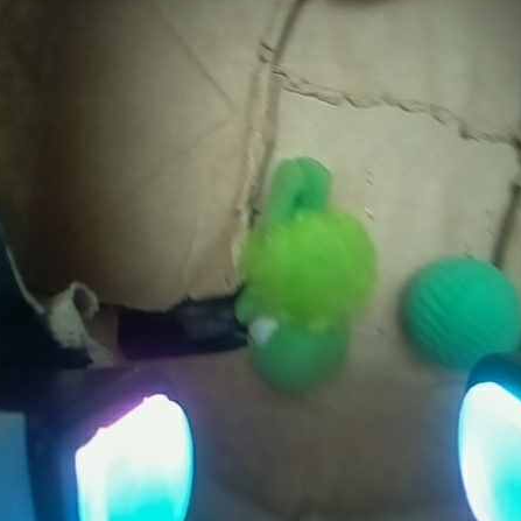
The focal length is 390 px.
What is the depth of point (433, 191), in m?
0.15
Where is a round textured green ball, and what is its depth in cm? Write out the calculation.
Position in the image: (463, 305)
Endpoints: (409, 333), (515, 289)
Size in the image = sqrt((515 - 409)**2 + (333 - 289)**2) = 115 px
Actual size ~ 4.0 cm
Depth = focal length * actual size / size in the image = 390 * 4.0 / 115 = 13.6 cm
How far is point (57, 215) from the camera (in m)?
0.14
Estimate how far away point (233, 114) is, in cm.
14.5
